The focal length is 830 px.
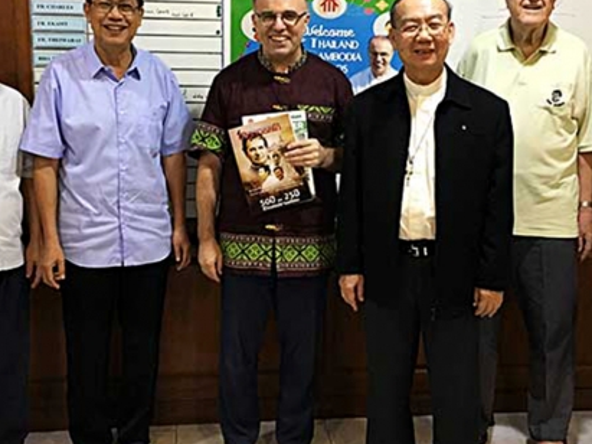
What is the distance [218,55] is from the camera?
303 centimetres

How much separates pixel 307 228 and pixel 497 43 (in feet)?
2.99

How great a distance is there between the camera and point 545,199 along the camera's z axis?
2.77m

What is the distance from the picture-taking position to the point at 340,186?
8.33ft

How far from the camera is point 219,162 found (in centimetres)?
274

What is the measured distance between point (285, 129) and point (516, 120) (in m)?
0.79

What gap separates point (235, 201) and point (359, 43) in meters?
0.83

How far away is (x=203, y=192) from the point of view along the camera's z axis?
2726mm

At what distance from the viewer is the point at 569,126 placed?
277cm

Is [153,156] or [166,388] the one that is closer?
[153,156]

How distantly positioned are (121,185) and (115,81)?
331 millimetres

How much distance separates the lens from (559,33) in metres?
2.80

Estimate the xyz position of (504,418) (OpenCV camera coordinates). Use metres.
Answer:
(0.84, 0.79, 3.33)

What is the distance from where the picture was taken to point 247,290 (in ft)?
9.00

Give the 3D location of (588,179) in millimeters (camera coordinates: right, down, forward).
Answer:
(1019, -148, 2879)

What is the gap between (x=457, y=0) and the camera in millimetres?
3108

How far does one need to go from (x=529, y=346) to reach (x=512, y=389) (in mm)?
274

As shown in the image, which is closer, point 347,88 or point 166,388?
point 347,88

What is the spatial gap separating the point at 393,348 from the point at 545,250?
675mm

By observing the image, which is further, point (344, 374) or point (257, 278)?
point (344, 374)

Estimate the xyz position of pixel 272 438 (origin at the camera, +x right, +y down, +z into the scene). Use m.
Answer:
(-0.09, 0.82, 3.13)
